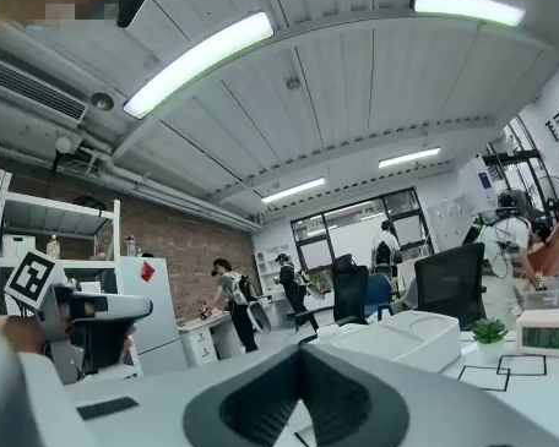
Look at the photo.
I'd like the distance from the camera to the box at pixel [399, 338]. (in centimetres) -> 29.4
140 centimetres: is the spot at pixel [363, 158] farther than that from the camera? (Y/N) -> Y
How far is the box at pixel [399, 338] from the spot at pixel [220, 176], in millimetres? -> 3236
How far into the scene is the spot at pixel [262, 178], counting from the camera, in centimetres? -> 320.4
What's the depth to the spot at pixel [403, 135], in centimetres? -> 251.8
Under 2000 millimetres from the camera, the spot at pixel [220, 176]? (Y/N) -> N
